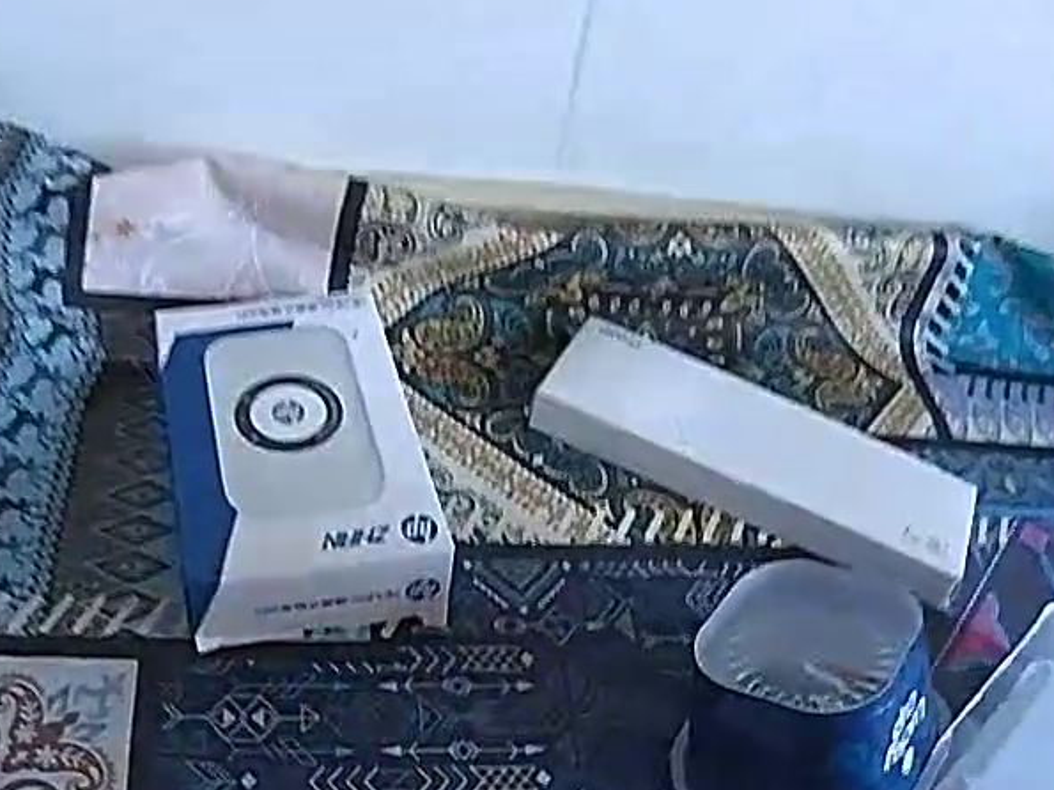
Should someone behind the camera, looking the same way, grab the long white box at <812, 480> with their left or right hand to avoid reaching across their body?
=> right
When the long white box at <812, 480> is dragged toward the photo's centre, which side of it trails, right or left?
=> right
